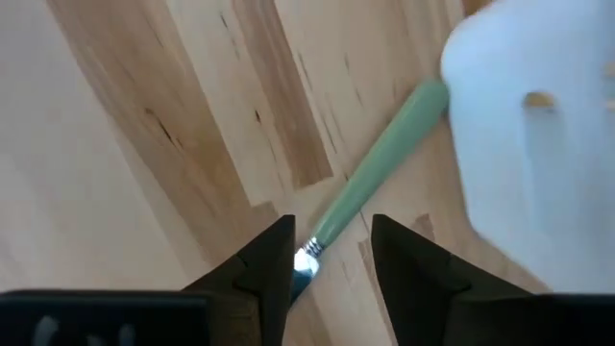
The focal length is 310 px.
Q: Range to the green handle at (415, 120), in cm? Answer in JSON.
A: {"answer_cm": 15.5}
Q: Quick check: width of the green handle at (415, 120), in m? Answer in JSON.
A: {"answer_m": 0.015}
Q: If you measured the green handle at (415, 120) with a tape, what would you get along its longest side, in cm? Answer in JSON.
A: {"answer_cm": 10.0}
